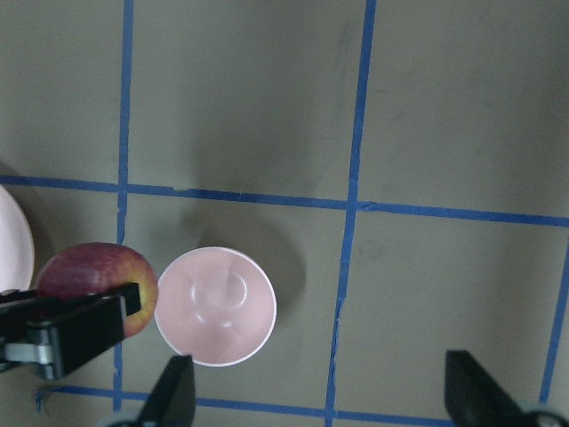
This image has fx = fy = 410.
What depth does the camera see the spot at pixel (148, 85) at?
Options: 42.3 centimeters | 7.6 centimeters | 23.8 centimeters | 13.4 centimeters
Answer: 42.3 centimeters
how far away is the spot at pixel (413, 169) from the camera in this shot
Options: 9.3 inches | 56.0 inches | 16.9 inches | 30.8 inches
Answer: 16.9 inches
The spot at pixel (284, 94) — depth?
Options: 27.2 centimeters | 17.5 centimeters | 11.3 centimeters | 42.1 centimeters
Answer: 42.1 centimeters
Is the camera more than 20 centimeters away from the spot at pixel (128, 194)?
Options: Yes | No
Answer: Yes
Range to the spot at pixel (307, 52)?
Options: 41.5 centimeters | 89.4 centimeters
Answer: 41.5 centimeters
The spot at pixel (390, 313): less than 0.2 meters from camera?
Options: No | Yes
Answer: No
